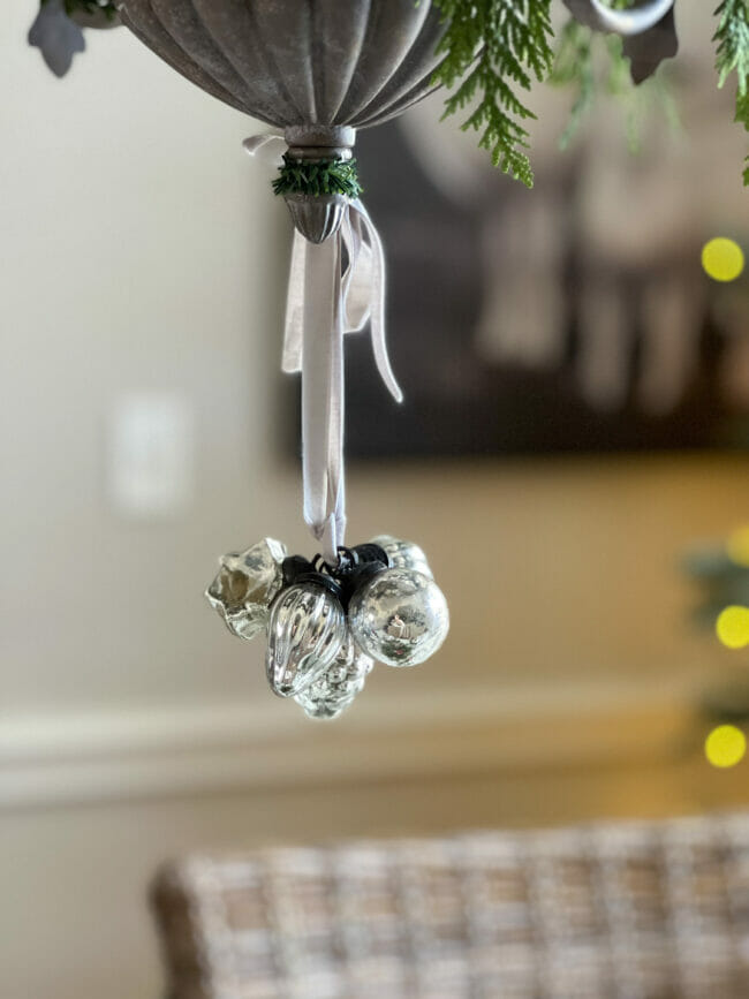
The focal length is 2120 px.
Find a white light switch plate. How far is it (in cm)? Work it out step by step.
Location: (151, 454)
Edges: (146, 517), (154, 392)
Size in the image = √((154 - 146)² + (517 - 392)²) = 125 px
Actual size ≈ 12.4 cm
Distance from the camera = focal length × actual size / size in the image = 2120 × 12.4 / 125 = 210.3 cm
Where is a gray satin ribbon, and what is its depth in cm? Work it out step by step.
Location: (320, 349)
Edges: (282, 142), (327, 560)
Size in the image = √((327 - 282)² + (560 - 142)²) = 420 px
Actual size ≈ 14.6 cm
Distance from the camera = focal length × actual size / size in the image = 2120 × 14.6 / 420 = 73.7 cm
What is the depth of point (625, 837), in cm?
157.0
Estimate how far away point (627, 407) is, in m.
2.263
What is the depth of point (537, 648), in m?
2.288
